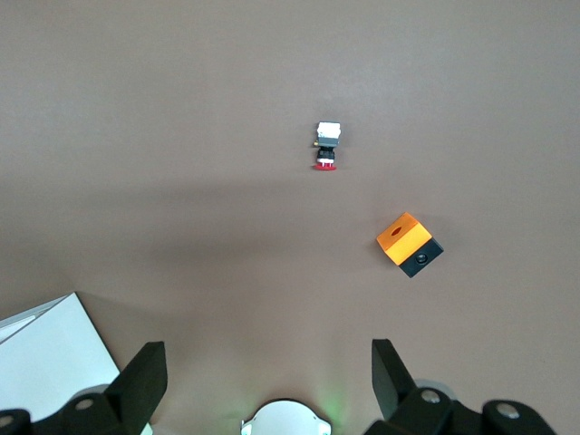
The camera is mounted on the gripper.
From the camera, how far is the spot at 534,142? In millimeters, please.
580
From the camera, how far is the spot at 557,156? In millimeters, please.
584
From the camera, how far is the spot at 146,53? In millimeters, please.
565
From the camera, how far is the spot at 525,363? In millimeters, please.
689
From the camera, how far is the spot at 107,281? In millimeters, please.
672
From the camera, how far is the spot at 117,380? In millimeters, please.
119
